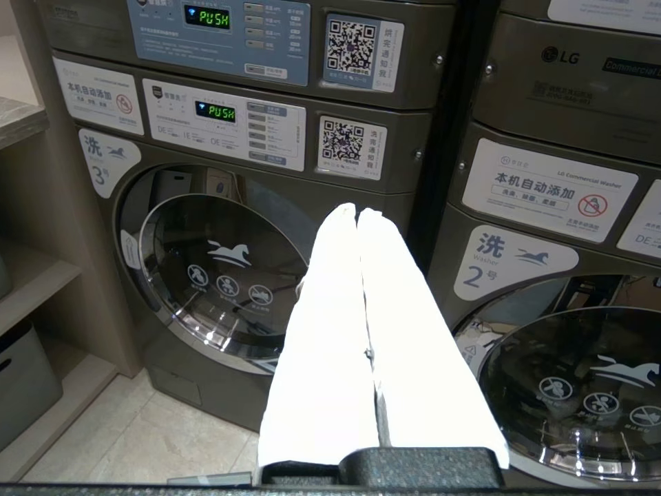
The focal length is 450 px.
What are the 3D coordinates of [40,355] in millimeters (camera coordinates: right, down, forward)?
(-778, 289, 1169)

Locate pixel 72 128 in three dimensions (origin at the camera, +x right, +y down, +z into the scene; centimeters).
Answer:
(-51.3, -23.8, 87.4)

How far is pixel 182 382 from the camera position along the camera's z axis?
4.182 ft

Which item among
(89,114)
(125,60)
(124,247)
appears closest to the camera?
(125,60)

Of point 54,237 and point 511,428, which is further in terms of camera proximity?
point 54,237

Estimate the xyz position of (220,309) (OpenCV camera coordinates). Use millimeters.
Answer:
(-255, 141, 1028)

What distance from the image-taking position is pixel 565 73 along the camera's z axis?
1.706 feet

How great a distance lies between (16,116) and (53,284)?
44.8cm

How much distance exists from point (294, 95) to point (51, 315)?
1159 mm

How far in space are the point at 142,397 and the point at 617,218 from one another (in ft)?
4.213

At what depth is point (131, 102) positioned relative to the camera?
0.748 m

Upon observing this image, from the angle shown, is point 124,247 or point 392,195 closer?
point 392,195

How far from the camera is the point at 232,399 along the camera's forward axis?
122.3 cm

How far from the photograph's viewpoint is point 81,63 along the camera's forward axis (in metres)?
0.740

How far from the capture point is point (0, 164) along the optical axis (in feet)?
3.275

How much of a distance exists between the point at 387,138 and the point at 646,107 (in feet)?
1.001

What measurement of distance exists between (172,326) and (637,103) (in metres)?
1.010

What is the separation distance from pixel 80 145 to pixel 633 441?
3.935ft

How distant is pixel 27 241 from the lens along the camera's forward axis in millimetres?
1146

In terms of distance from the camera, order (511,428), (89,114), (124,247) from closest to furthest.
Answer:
(89,114)
(511,428)
(124,247)

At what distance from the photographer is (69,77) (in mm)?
769

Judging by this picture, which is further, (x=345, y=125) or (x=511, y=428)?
(x=511, y=428)

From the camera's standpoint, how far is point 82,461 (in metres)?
1.176
